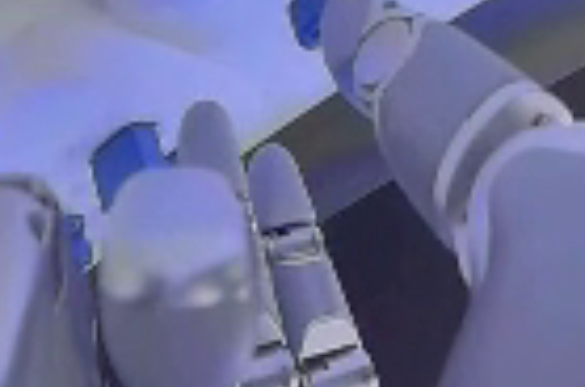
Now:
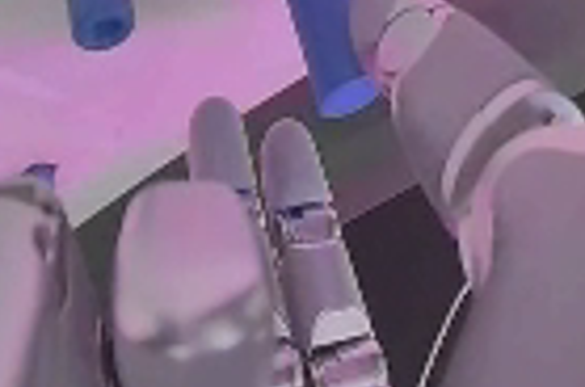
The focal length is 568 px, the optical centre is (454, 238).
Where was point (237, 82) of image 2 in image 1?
hidden
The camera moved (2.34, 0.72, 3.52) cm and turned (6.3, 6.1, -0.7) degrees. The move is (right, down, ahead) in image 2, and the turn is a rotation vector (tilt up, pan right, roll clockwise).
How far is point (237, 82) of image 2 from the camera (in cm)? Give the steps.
Match in image 1: hidden, so can't triangulate
Depth by eye ≈ 20.3 cm
